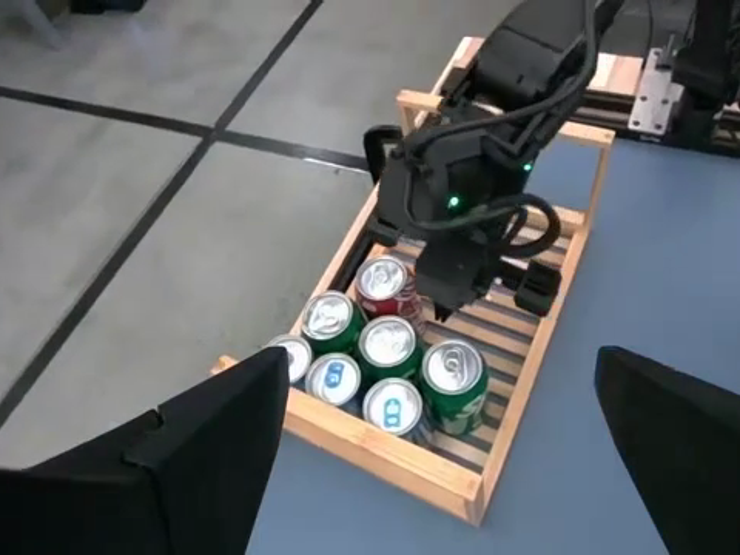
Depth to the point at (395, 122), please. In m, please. about 2.06 m
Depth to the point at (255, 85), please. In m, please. about 2.40 m
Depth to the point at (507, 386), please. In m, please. about 0.55 m
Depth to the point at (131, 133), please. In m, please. about 2.37 m
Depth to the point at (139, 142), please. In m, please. about 2.32 m
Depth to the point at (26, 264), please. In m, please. about 2.02 m
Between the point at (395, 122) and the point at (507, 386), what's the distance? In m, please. about 1.69 m
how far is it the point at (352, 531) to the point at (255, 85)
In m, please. about 2.29 m
